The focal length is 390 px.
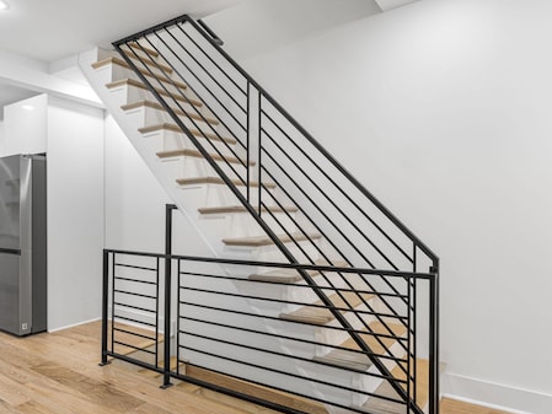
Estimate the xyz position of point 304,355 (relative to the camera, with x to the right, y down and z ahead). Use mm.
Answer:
(161, 850, 2207)

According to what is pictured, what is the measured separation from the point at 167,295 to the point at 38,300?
1.96 m

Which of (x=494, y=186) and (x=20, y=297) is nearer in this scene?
(x=494, y=186)

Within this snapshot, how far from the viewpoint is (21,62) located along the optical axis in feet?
12.2

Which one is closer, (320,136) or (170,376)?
(170,376)

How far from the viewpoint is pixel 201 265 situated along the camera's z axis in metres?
3.63

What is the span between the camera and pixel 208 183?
105 inches

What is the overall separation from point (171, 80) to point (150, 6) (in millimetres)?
722

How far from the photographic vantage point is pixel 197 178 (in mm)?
2605

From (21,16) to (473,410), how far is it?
418 cm

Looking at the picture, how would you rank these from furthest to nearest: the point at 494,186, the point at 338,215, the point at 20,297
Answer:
the point at 20,297, the point at 338,215, the point at 494,186

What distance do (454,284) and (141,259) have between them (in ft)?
10.4

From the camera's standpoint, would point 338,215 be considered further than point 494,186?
Yes

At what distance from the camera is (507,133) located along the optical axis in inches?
98.5

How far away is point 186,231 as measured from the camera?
3865 mm

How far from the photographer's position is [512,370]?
2.45 metres

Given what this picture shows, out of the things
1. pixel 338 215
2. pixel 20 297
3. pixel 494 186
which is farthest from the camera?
pixel 20 297

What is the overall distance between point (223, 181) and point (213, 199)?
6.2 inches

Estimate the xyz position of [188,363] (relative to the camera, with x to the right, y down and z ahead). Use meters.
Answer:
(-0.66, 1.19, 2.94)

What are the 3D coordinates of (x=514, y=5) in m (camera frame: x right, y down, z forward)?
(1.48, -1.25, 2.50)

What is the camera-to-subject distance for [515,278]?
246 centimetres

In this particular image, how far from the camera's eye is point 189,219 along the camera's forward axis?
8.79ft

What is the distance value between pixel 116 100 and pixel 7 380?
7.31 ft
